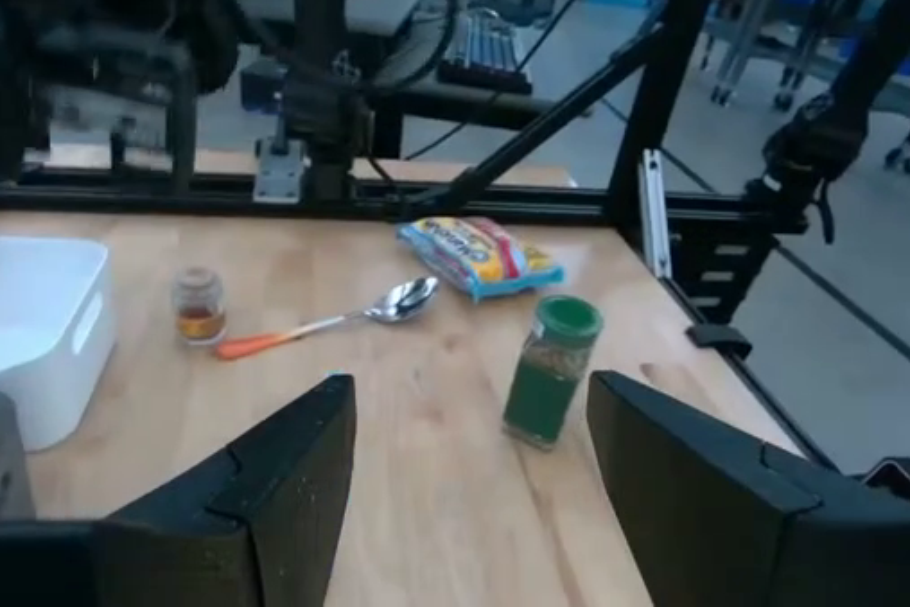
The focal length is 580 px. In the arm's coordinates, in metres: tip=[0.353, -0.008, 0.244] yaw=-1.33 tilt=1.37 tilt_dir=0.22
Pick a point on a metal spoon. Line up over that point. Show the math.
Metal spoon: at (402, 302)
Going straight down, the gripper lands: below the image
Offset right in the image ≈ -0.002 m
Offset up in the image ≈ 0.354 m
Image right, in the arm's axes = (cos(yaw), sin(yaw)) = (cos(-1.33), sin(-1.33)) = (0.238, -0.971)
Image up, in the arm's axes = (-sin(yaw), cos(yaw)) = (0.971, 0.238)
Move = offset right × image right + offset up × image up = -0.002 × (0.238, -0.971) + 0.354 × (0.971, 0.238) = (0.343, 0.086) m
Goal = tip + move = (0.353, -0.008) + (0.343, 0.086) = (0.696, 0.078) m
Length of the move = √(0.343² + 0.086²) = 0.354 m
Lined up before the move (within 0.02 m)? 0.354 ≥ 0.02, so no
